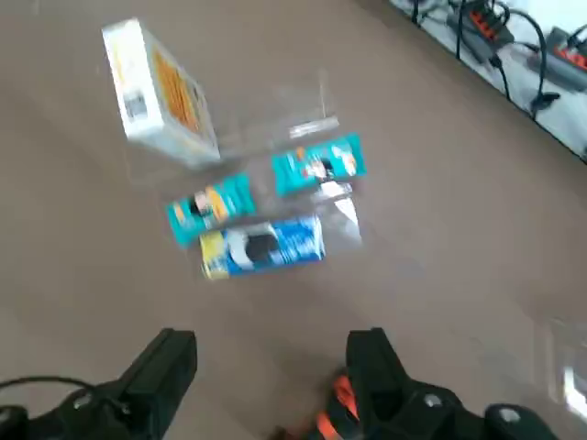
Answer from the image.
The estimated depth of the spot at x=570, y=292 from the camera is 553 mm.
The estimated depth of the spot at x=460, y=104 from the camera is 574 mm.
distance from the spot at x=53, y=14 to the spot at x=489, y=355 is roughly 972 mm
